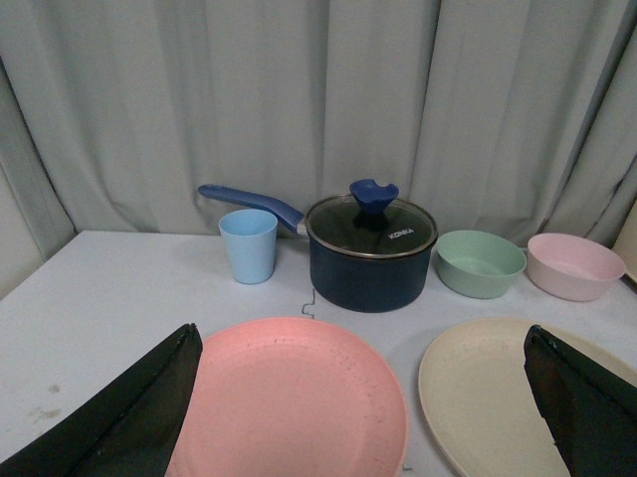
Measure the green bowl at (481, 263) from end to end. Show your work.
Actual span ≈ 11.4 cm
Opposite edges: (437, 264), (526, 264)
Span in pixels = 526 - 437 = 89 px
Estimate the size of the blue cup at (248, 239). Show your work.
Actual span ≈ 10.4 cm
Opposite edges: (248, 209), (248, 283)
Span in pixels = 283 - 209 = 74 px
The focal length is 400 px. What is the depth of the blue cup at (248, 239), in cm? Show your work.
Depth = focal length × actual span / span in pixels = 400 × 10.4 / 74 = 56.2 cm
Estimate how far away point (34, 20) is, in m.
0.464
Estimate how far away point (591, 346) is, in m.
0.424
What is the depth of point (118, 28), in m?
0.470
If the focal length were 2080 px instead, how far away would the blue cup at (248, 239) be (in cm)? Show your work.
Depth = focal length × actual span / span in pixels = 2080 × 10.4 / 74 = 292.3 cm
